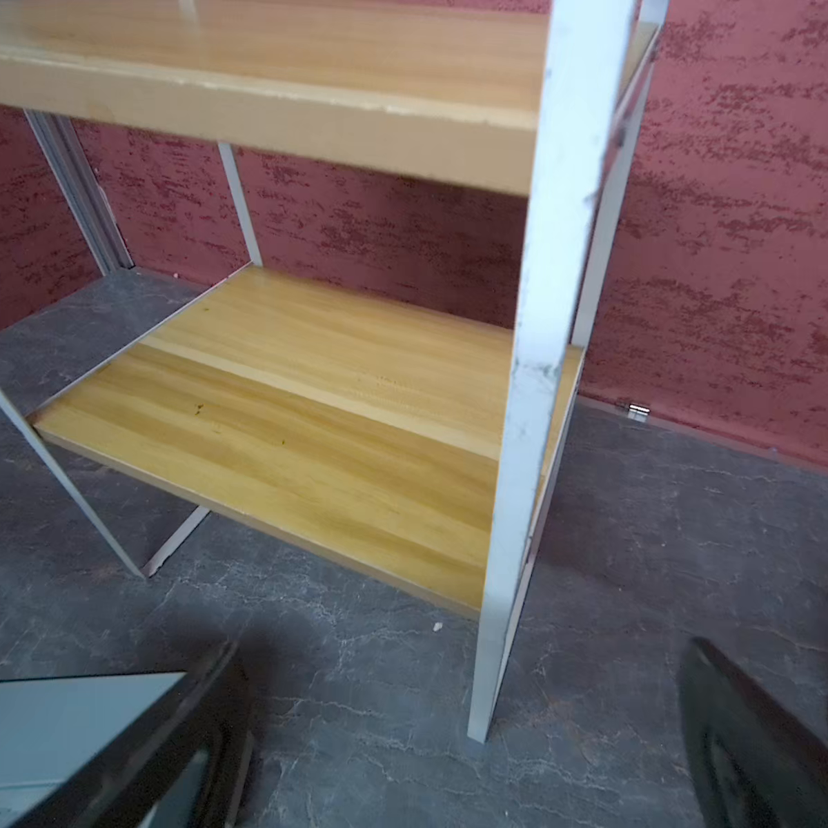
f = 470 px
Fingertips to the white frame post at (590, 27), what's the distance?
A: 0.205m B: 0.109m
B

